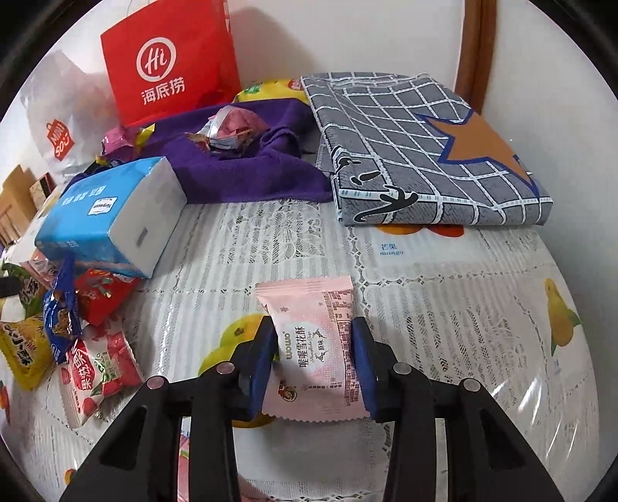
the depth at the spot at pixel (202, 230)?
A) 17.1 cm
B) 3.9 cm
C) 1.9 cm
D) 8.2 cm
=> A
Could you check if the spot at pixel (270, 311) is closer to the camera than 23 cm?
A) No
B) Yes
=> B
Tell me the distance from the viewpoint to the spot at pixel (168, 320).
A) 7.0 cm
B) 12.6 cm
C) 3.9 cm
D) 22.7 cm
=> B
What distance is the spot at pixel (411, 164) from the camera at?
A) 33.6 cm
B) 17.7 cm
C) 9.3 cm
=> B
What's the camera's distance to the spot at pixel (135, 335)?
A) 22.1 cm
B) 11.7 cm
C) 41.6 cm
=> B
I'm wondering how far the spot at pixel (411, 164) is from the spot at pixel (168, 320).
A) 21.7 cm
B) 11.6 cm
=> A
